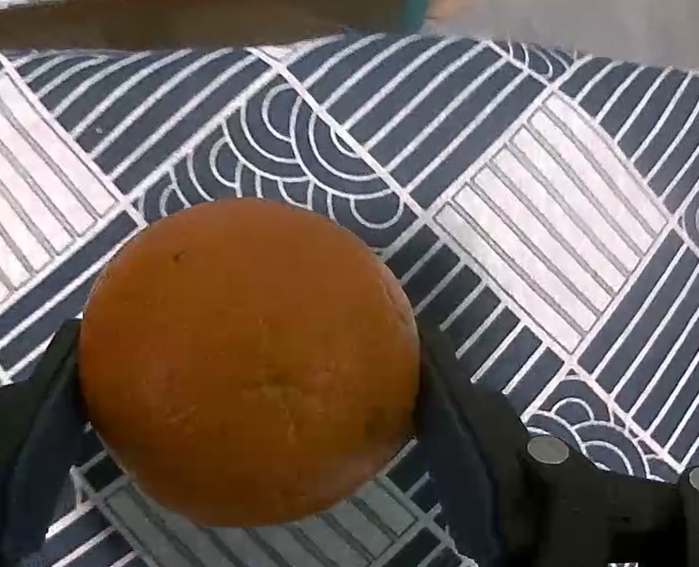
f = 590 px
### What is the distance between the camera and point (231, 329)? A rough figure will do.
4 in

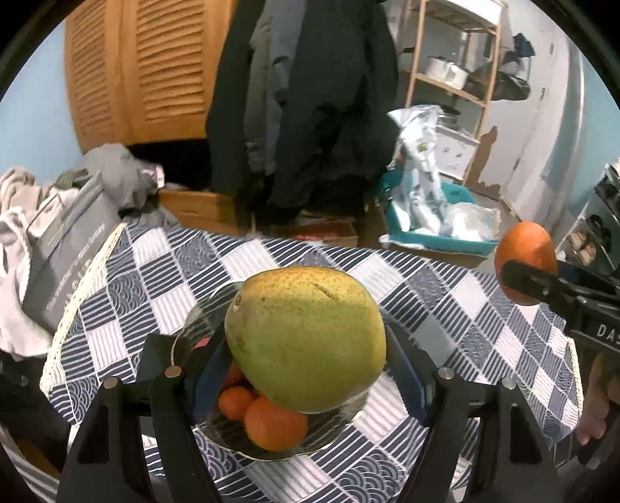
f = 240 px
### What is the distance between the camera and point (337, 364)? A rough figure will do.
3 in

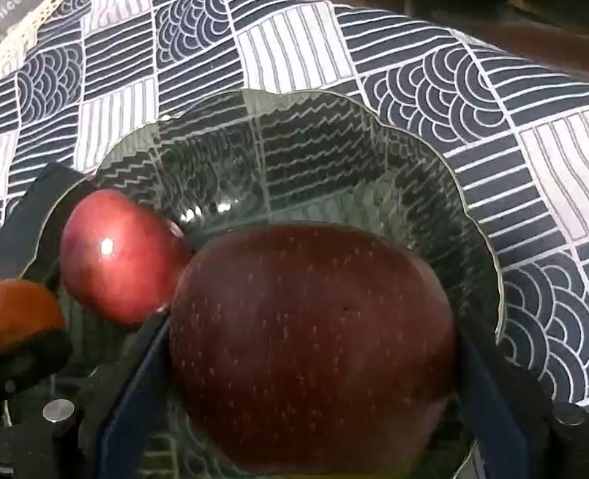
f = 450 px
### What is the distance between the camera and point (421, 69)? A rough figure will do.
10 in

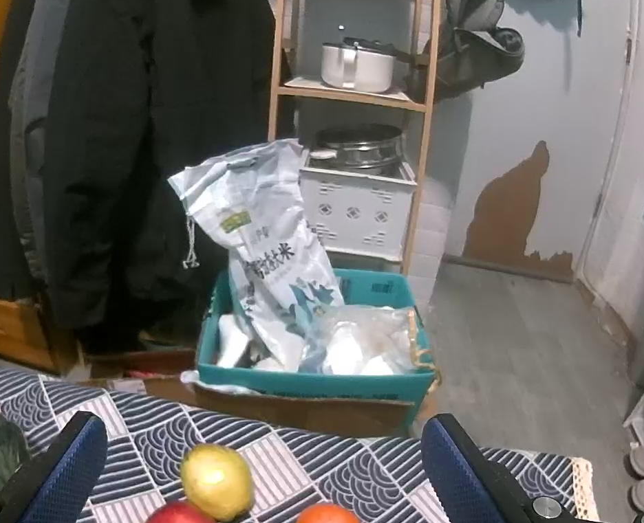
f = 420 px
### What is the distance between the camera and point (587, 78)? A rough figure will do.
52 in

